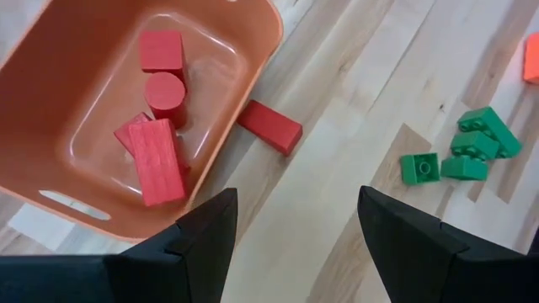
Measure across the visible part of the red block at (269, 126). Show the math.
Physical span ~ 3.0 cm
Edge pixels: (262, 138), (278, 113)
Span in pixels = sqrt((278 - 262)**2 + (138 - 113)**2) = 30 px
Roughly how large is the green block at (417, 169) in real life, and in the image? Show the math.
Physical span ~ 3.8 cm
Edge pixels: (402, 171), (438, 167)
Span in pixels = sqrt((438 - 402)**2 + (171 - 167)**2) = 36 px
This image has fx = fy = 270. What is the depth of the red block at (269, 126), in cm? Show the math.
Depth = focal length * physical span / span in pixels = 270 * 3.0 / 30 = 27.0 cm
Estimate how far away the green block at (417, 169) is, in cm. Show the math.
Depth = focal length * physical span / span in pixels = 270 * 3.8 / 36 = 28.5 cm
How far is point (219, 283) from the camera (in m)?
0.08
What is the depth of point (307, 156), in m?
0.29
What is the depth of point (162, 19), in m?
0.27
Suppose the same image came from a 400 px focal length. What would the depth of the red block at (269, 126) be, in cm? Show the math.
Depth = focal length * physical span / span in pixels = 400 * 3.0 / 30 = 40.0 cm
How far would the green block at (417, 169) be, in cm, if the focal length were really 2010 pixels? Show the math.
Depth = focal length * physical span / span in pixels = 2010 * 3.8 / 36 = 212.2 cm
